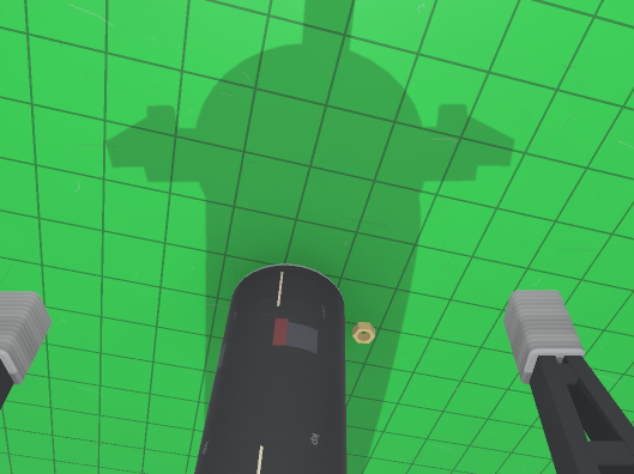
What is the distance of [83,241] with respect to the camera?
260 mm

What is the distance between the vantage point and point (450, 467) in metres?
0.36

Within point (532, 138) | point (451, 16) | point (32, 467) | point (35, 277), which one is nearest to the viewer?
point (451, 16)

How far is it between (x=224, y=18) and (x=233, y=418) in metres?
0.14

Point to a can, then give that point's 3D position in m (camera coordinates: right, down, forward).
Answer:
(276,413), at (-0.014, 0.059, 0.195)

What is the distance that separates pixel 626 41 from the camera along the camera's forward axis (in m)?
0.20

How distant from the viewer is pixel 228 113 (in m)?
0.22

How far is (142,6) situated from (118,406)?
221 mm

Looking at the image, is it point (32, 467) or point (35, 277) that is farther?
point (32, 467)

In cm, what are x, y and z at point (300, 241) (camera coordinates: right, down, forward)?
(-0.7, 0.2, 25.7)

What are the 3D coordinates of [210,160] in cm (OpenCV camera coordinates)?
(-4.2, -3.0, 23.5)

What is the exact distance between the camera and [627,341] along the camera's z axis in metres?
0.29

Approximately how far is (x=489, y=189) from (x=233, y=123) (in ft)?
0.35

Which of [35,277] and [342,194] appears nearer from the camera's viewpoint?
[342,194]

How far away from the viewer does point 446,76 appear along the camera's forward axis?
0.21m

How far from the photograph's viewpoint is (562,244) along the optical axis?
0.25m

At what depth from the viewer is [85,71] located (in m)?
0.21

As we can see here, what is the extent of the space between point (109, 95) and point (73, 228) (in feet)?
0.22

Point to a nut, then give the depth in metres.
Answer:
(363, 336), 0.288 metres
